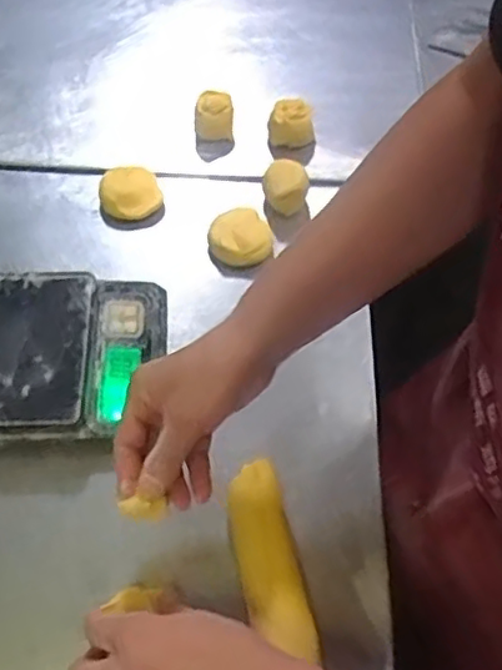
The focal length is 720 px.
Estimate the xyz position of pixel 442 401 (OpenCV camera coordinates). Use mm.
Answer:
(136, 46, 523)

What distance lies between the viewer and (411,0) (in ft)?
2.90

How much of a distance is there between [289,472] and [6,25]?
0.61 metres

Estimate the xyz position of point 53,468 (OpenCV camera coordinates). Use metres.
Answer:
(-0.161, 0.108, 0.592)

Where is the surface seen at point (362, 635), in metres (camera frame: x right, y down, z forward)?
(0.079, 0.213, 0.536)

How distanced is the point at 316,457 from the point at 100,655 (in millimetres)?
225

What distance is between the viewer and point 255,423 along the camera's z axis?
61.9 cm

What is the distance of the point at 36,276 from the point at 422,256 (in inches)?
13.25

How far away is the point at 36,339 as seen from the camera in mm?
594

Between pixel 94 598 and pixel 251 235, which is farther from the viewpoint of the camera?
pixel 251 235

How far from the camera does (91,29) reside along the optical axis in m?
0.82

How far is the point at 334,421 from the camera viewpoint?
621 mm

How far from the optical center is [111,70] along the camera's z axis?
2.621 feet

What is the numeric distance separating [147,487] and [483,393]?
21.6 centimetres

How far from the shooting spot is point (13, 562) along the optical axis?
0.55 metres

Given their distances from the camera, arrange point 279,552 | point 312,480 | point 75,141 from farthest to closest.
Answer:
point 75,141 → point 312,480 → point 279,552

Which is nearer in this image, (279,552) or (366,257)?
(366,257)

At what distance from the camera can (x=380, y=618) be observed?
544 mm

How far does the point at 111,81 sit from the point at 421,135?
46.3 centimetres

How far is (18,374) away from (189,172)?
28.7 centimetres

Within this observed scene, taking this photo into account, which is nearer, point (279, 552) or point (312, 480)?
point (279, 552)

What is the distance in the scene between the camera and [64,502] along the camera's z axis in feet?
1.89

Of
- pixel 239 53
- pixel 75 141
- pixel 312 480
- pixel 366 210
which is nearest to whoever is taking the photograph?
pixel 366 210
